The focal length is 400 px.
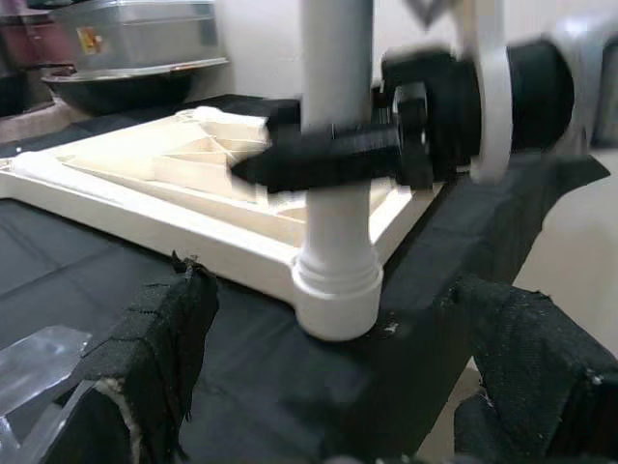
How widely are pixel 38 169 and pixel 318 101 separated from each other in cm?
40.9

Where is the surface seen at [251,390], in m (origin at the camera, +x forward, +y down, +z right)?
(0.216, 0.088, -0.034)

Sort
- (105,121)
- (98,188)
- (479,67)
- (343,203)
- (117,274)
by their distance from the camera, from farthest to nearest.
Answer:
(105,121), (98,188), (117,274), (343,203), (479,67)

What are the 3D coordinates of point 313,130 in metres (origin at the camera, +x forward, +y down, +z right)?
(0.168, -0.043, 0.000)

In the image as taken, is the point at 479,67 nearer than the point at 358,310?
Yes

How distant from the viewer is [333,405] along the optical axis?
20.5 cm

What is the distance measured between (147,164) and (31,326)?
270mm

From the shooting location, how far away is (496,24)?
0.145m

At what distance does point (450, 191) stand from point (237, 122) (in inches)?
12.96

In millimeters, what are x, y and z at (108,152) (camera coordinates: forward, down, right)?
(525, -106, -274)

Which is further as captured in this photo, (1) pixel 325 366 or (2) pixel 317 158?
(1) pixel 325 366

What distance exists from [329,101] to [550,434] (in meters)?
0.145

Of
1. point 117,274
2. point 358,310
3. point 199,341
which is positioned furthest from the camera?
point 117,274

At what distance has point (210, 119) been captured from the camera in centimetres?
62.5

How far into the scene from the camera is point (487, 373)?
0.087m

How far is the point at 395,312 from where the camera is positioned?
0.263 metres

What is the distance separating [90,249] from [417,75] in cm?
32.6

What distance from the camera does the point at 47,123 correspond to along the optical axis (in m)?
0.985

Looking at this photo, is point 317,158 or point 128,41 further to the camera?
point 128,41

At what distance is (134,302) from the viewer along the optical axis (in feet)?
0.260

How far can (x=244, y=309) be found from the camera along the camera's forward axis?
0.275 m

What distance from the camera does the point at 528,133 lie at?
16.1cm

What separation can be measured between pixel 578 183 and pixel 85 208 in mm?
687
